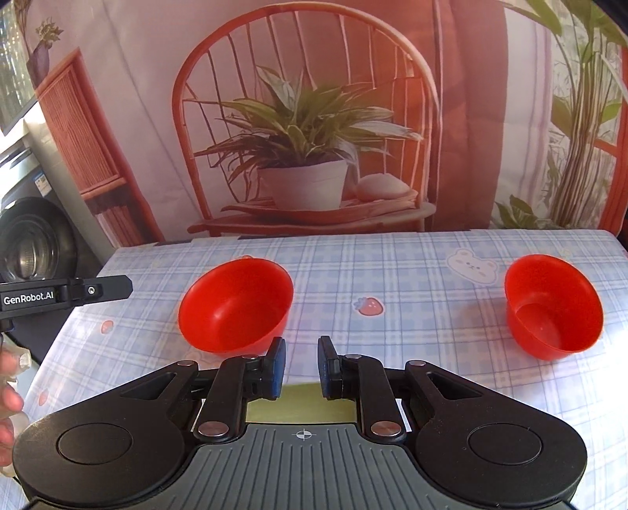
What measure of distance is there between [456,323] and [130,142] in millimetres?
578

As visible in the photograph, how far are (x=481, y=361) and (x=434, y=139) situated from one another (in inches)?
12.99

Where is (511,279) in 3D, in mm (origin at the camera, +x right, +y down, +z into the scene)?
(204, 6, 231)

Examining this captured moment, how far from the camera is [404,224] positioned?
0.50 metres

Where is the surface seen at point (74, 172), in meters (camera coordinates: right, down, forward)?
(-0.507, -0.225, 0.485)

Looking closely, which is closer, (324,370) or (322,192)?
(324,370)

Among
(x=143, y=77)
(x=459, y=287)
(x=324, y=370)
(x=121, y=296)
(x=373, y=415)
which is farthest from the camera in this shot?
(x=143, y=77)

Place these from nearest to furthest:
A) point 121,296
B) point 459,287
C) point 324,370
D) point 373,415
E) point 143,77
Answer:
1. point 373,415
2. point 324,370
3. point 121,296
4. point 459,287
5. point 143,77

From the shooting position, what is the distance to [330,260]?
37.0 cm

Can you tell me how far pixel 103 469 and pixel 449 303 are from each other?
1.030 feet

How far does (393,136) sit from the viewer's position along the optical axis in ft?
1.28

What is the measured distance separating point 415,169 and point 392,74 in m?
0.16

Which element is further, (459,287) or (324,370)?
(459,287)

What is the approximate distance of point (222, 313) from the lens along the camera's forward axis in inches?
12.62

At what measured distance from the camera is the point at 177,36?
0.977 ft

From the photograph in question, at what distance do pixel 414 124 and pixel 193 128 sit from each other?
0.34m

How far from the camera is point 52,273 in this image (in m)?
0.95

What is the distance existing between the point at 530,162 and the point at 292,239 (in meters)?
0.43

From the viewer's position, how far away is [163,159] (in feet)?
1.51

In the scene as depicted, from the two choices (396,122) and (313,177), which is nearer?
(396,122)

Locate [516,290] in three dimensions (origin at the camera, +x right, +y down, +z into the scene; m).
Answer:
(0.219, 0.019, 0.240)

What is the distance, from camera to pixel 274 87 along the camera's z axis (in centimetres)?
35.7

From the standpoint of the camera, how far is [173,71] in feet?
1.12
